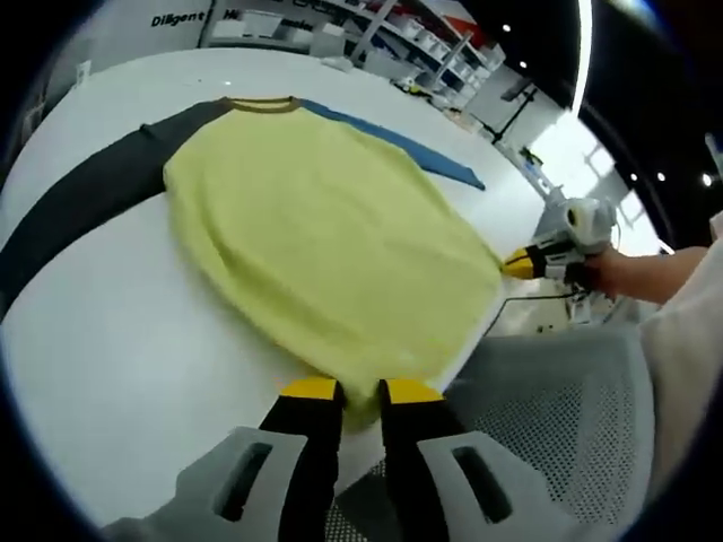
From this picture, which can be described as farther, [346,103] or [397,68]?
[397,68]

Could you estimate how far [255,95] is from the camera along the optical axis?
305 mm

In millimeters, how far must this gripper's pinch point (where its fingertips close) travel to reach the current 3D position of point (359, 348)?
29

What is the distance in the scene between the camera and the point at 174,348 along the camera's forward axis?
101 millimetres

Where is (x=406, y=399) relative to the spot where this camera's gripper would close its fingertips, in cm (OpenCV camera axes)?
(1.9, 0.2, -3.7)

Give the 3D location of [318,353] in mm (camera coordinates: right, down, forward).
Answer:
(-29, 50, 137)

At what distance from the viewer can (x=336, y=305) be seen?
165mm

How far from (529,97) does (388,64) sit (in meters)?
1.282

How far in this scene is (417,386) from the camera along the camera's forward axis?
0.097 m

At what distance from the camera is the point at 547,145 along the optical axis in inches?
143.16

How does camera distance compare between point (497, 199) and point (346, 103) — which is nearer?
point (346, 103)

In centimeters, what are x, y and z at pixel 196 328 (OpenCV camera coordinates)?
(-10.2, 3.5, 11.5)

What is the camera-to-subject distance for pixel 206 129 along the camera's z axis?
0.663 ft

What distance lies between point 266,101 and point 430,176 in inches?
12.26

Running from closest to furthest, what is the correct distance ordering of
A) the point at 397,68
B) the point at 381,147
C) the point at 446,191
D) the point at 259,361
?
the point at 259,361 < the point at 381,147 < the point at 446,191 < the point at 397,68

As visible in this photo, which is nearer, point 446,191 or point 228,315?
point 228,315

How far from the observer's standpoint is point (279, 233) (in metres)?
0.176

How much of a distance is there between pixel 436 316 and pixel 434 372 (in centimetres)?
5.2

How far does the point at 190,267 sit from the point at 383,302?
0.483ft

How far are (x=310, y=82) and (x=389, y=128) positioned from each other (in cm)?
25.4

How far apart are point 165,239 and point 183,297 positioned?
0.167 feet

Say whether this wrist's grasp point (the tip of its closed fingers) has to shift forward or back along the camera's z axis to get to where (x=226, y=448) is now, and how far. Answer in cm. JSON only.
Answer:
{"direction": "back", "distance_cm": 7.7}

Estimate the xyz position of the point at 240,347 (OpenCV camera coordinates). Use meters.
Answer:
(-0.075, 0.046, 0.124)

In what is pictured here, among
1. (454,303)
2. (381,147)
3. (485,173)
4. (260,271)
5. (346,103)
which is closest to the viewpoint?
(260,271)

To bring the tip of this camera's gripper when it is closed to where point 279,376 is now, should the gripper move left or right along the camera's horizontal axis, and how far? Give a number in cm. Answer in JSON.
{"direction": "left", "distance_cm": 4.9}

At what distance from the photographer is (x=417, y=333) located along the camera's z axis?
187 mm

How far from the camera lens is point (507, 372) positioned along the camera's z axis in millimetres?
168
